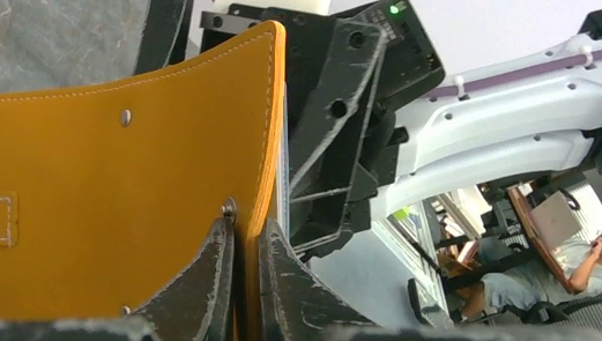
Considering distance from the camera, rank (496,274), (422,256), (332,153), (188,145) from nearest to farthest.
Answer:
(188,145), (332,153), (422,256), (496,274)

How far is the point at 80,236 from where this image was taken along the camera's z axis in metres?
0.172

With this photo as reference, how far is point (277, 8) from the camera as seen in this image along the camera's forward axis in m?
0.241

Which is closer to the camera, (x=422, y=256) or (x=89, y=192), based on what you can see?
(x=89, y=192)

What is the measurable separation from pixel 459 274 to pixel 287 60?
12.046 feet

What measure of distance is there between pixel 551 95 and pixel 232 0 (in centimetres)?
25.8

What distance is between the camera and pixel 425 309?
845 mm

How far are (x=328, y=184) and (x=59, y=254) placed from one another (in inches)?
4.77

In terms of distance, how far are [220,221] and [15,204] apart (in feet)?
0.341

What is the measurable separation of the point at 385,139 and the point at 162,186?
236 millimetres

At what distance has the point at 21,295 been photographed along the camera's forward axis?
0.589 ft

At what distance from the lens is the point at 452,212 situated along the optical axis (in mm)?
1449

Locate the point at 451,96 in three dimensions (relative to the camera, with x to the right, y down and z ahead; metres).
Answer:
(0.112, -0.056, 0.389)

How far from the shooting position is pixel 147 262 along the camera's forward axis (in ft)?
0.513

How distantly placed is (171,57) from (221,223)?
0.429 ft

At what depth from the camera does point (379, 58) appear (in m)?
0.225

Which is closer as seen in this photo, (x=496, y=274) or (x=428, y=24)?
(x=428, y=24)

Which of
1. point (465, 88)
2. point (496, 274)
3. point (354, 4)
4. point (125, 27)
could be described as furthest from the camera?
point (496, 274)

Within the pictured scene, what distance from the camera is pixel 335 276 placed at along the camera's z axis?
0.664 m

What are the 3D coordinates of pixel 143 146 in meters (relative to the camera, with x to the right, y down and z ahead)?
(-0.054, -0.008, 0.166)

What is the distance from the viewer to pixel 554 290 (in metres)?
3.545

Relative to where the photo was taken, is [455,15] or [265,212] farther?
[455,15]

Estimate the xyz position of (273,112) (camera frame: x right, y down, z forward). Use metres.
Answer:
(-0.008, -0.015, 0.132)
